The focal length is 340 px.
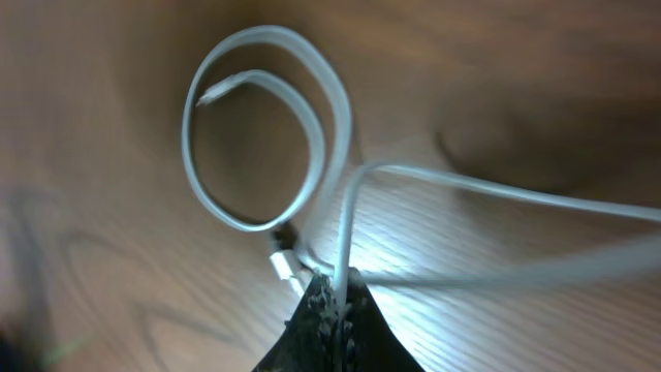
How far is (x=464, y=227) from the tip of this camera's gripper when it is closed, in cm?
7.3

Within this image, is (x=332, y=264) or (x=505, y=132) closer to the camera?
(x=505, y=132)

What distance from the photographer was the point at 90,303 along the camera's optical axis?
0.275 metres

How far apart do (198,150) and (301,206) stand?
7.8cm

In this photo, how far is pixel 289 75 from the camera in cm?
17.0

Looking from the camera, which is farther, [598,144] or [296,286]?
[296,286]

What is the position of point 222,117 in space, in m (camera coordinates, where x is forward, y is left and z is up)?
(0.192, 0.060, 0.039)

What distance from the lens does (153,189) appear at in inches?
8.87

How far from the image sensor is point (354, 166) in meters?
0.158

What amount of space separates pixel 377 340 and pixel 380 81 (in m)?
0.115

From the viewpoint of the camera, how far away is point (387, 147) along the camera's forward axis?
0.150 meters

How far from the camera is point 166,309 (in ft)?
0.754

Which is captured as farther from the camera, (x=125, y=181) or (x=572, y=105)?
(x=125, y=181)

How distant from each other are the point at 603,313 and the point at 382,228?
0.281 ft

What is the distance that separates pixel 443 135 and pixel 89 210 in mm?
271

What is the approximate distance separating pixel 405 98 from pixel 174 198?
15.9 cm

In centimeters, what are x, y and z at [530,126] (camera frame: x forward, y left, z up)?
(12.4, -7.6, 2.2)

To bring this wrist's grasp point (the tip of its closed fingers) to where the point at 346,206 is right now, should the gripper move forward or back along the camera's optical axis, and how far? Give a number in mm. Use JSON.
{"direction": "forward", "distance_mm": 67}

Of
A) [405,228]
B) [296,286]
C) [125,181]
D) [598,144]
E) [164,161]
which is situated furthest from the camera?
[125,181]

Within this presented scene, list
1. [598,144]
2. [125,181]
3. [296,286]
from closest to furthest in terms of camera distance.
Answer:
[598,144], [296,286], [125,181]

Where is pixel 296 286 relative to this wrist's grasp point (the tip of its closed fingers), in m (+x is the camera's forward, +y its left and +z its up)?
(0.084, 0.016, -0.020)

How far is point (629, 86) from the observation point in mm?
110

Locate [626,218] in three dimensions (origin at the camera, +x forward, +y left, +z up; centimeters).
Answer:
(11.4, -10.2, -1.2)

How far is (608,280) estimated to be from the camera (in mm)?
117

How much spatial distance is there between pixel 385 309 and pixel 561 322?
2.71 inches

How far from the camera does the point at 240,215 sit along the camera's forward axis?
192 millimetres

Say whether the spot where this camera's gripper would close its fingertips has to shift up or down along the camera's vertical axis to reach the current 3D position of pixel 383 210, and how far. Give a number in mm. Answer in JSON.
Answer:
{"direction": "up", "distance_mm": 23}
